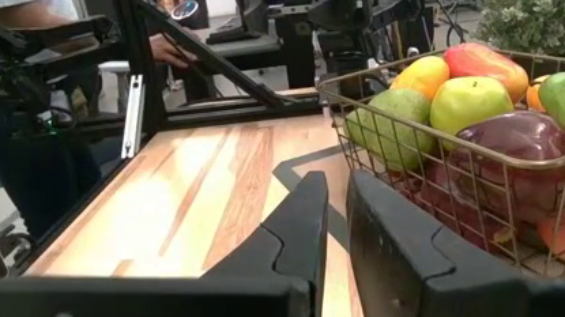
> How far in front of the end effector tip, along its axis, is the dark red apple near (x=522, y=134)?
175 mm.
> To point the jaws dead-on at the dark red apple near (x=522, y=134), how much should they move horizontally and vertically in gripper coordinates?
142 mm right; 60 mm down.
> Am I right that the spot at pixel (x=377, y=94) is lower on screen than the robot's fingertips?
No.
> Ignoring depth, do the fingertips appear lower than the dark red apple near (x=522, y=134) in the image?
Yes.
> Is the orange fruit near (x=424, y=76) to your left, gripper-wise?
No.
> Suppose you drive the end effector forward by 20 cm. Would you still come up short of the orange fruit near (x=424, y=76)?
Yes.
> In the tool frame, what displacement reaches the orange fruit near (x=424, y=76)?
110 mm right; 55 mm down; 297 mm forward.
